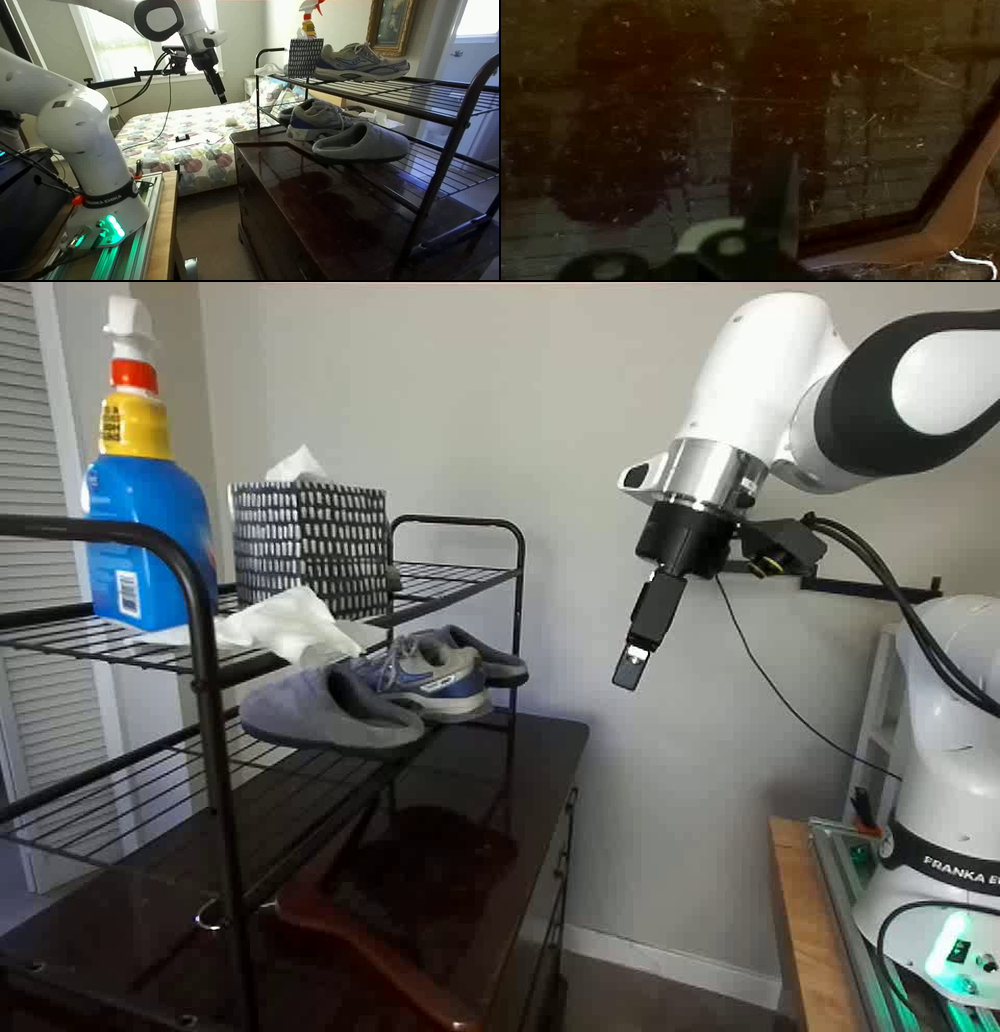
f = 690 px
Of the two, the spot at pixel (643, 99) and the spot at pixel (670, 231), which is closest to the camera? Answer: The spot at pixel (643, 99)
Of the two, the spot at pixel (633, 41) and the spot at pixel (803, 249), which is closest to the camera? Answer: The spot at pixel (633, 41)
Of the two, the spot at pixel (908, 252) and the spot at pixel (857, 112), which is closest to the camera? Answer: The spot at pixel (857, 112)
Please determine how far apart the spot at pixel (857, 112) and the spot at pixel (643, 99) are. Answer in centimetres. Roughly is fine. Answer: Approx. 15 centimeters
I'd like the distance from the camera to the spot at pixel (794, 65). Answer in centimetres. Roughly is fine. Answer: Approx. 46 centimeters
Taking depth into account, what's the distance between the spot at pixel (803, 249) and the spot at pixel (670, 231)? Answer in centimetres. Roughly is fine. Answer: Approx. 11 centimeters
